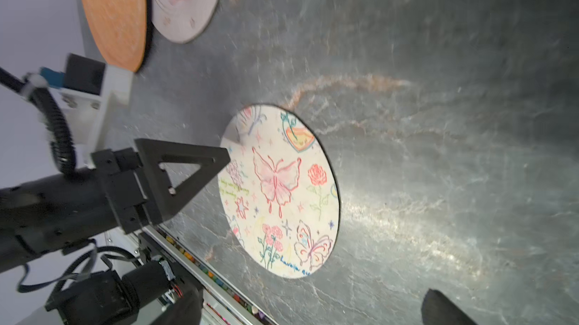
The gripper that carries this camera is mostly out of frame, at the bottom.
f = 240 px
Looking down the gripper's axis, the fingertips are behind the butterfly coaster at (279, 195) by 15 cm.
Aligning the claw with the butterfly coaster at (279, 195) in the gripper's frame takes 3 cm to the left and 4 cm down.
